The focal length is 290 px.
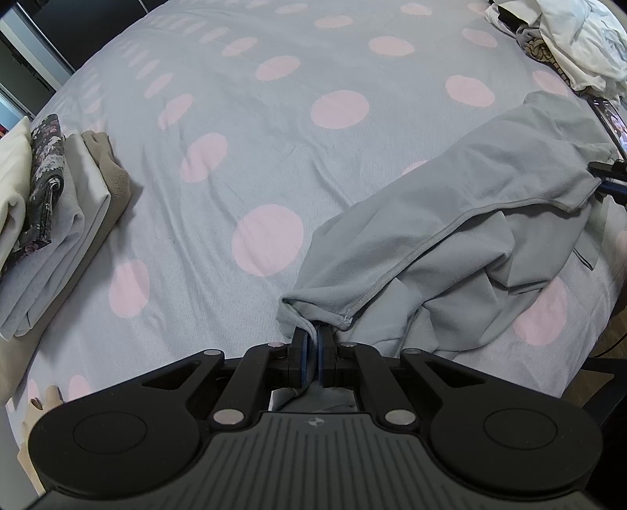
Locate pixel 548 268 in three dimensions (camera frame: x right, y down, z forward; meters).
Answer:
(0.191, 0.009, 0.180)

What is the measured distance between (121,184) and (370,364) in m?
0.354

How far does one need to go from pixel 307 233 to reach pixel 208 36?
0.579 metres

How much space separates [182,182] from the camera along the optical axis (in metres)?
0.320

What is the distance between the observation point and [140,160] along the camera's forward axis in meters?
0.357

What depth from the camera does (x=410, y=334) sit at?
0.539ft

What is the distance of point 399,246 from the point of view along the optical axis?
0.169m

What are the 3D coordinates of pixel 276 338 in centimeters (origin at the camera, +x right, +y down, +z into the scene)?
(-3.1, 6.8, 23.7)

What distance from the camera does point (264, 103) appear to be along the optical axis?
0.345 m

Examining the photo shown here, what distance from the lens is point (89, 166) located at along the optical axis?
28.8 cm

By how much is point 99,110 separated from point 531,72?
892mm

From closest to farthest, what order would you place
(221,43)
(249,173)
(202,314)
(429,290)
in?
1. (429,290)
2. (202,314)
3. (249,173)
4. (221,43)

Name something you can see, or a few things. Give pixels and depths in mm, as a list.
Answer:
- spotted bedspread (274, 118): 330 mm
- grey garment (451, 235): 176 mm

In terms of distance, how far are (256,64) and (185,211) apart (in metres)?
0.280

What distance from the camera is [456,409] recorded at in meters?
0.057

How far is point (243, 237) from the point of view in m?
0.277

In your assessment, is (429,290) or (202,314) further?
(202,314)

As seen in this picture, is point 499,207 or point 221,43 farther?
point 221,43
